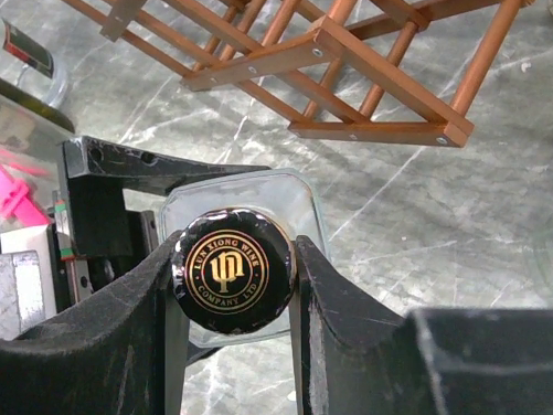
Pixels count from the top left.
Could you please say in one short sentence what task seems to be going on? A gripper seems to be grasping or placing a bottle, seen from above.
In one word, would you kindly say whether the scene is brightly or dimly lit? Brightly
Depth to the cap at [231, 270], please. Around 4.3 inches
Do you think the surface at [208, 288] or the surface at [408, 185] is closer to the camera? The surface at [208, 288]
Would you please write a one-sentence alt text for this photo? A top-down view of a black and gold bottle top between dark gripper fingers, with a wooden rack on a grey marbled surface.
